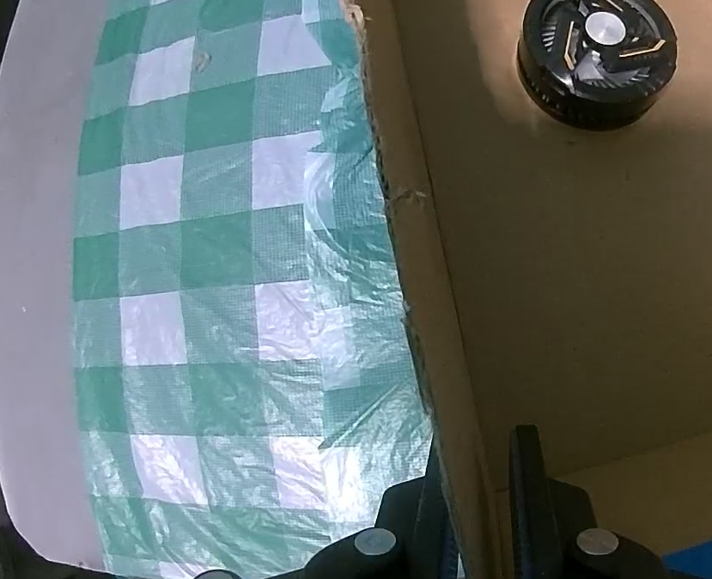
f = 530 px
1. How far does point (x=661, y=260) lie from the point of view of this shot in inches?
6.7 inches.
2. How far do you reckon point (x=282, y=493) is from point (x=645, y=13) in inches?
9.1 inches.
3. depth of point (x=645, y=13)
I need it in inches.
6.0 inches.
